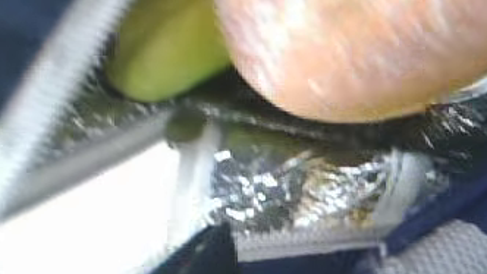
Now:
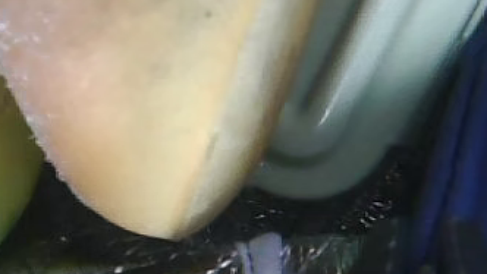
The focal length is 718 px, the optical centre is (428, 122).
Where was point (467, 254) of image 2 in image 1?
on the gripper
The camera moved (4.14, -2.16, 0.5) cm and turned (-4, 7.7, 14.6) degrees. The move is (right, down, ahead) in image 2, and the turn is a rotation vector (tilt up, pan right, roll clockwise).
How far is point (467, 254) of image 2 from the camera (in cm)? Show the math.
In image 1: it moves with the camera, so can't triangulate
Depth by eye ≈ 10.3 cm
